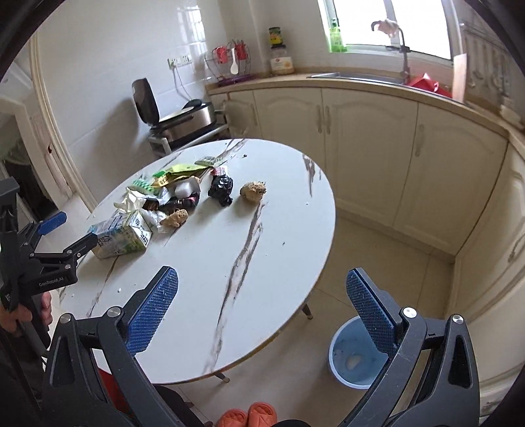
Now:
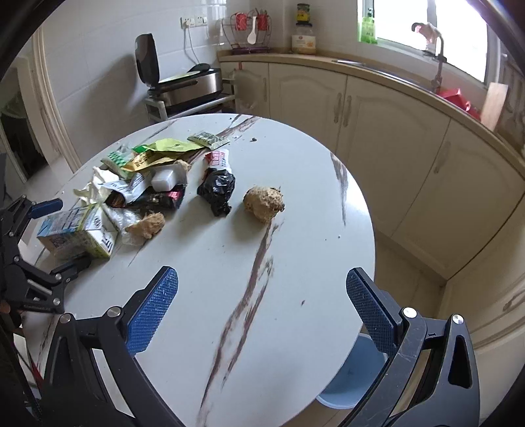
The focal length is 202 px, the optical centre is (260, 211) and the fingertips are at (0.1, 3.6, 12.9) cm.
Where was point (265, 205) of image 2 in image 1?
[252, 190]
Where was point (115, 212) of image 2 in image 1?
[151, 213]
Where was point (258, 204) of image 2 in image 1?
[248, 191]
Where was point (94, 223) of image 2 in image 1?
[135, 222]
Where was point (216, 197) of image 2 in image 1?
[221, 192]
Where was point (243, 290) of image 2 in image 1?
[244, 242]
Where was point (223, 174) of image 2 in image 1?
[224, 177]
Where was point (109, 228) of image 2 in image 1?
[145, 228]
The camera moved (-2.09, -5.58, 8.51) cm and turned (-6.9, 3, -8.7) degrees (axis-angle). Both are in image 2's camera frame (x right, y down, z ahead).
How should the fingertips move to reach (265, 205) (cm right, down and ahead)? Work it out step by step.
Match in image 1: (252, 190)
Lens distortion: small
With the camera's turn undone = (252, 190) rotated by (6.9, -3, 8.7) degrees = (246, 163)
Parallax in y = 163 - 205 = -42 px
Pixels from centre = 163 - 211 = -48 px
Depth = (focal length · move down - pixels from centre · move ahead) / parallax = (202 · (-5.58) - (-48) · 8.51) / (-42) = (-1127.16 - (-408.48)) / (-42) = -718.68 / (-42) = 17.1 cm
Right of the camera = (x - centre x) · depth / focal length = (265 - 260) · 17.1 / 202 = 0.4 cm
Down from the camera = (y - centre y) · depth / focal length = (205 - 211) · 17.1 / 202 = -0.5 cm
From the fingertips = (right, down, depth) - fingertips = (0.4, -0.5, 17.1) - (0.1, 3.6, 12.9) = (0.3, -4.1, 4.2) cm
Between the fingers? no
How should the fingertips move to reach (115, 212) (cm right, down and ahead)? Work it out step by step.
Match in image 1: (151, 213)
Lens distortion: too large to triangulate
Estimated depth ≈ 17.0 cm
Right of the camera ≈ -15.0 cm
Down from the camera ≈ 0.1 cm
From the fingertips = (right, down, depth) - fingertips = (-15.0, 0.1, 17.0) - (0.1, 3.6, 12.9) = (-15.1, -3.5, 4.1) cm
Between the fingers? no
